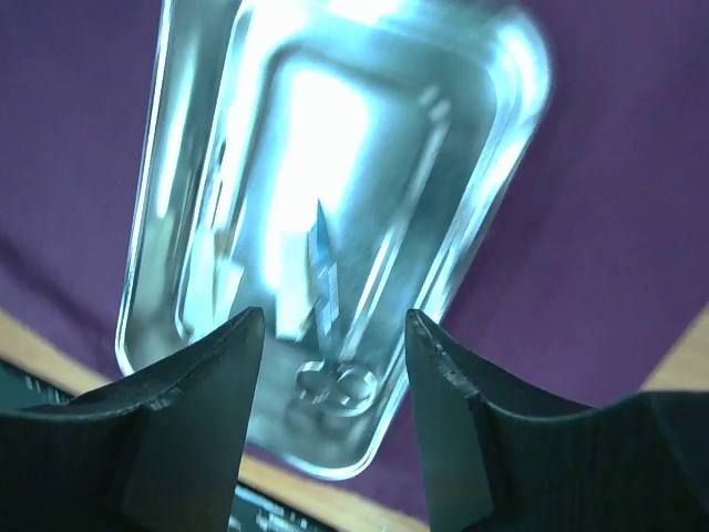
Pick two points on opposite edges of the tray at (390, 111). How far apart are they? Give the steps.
True size: about 17.4 cm
Edges: (136, 201), (475, 250)
Apparent size = sqrt((475 - 136)^2 + (250 - 201)^2) = 343 px
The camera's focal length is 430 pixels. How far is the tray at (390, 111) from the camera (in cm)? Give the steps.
Depth = focal length * true size / apparent size = 430 * 17.4 / 343 = 21.8 cm
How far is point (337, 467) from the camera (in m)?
0.234
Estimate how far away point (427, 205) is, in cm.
22.2
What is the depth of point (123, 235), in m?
0.273
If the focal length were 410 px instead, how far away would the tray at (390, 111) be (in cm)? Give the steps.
Depth = focal length * true size / apparent size = 410 * 17.4 / 343 = 20.8 cm
